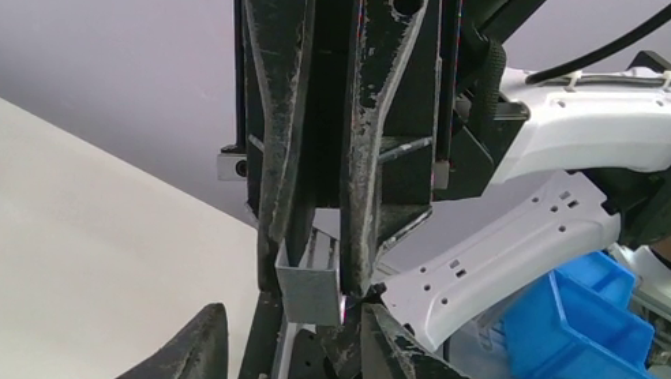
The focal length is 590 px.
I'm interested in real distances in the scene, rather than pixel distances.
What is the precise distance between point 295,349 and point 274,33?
48.3cm

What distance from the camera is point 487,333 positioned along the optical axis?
851mm

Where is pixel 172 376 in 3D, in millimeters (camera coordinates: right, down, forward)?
(-27, 31, 92)

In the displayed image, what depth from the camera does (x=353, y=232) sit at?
0.407ft

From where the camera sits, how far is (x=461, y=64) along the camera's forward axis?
11.41 inches

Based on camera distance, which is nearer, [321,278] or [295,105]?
[321,278]

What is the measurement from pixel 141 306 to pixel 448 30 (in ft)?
1.484

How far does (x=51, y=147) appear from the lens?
26.25 inches

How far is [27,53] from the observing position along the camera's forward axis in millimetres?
723

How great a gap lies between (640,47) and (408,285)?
460mm

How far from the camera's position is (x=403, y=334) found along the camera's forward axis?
11.7cm

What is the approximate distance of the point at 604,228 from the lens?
462 mm

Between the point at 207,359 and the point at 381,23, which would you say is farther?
the point at 381,23

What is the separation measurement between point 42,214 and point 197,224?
7.02 inches

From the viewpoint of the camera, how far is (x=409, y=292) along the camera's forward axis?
486 mm

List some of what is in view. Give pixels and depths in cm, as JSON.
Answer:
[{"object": "grey staple tray", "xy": [310, 285], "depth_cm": 12.3}]

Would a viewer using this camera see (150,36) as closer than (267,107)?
No

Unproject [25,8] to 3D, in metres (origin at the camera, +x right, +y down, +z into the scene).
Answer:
(-0.369, -0.214, 0.698)
